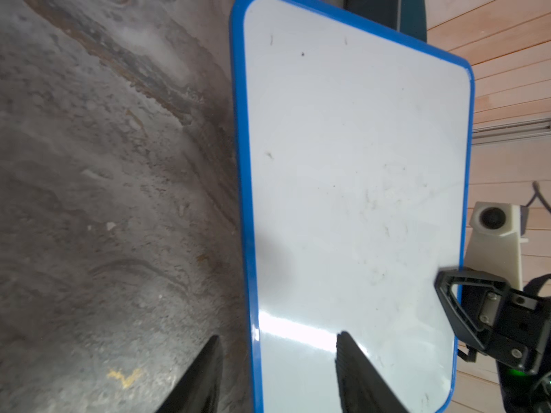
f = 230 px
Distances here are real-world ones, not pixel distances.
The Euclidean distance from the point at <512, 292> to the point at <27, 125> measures 0.339m.
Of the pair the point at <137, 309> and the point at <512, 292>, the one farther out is the point at <512, 292>.
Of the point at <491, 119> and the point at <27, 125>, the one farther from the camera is the point at <491, 119>.
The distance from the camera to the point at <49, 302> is 0.089m.
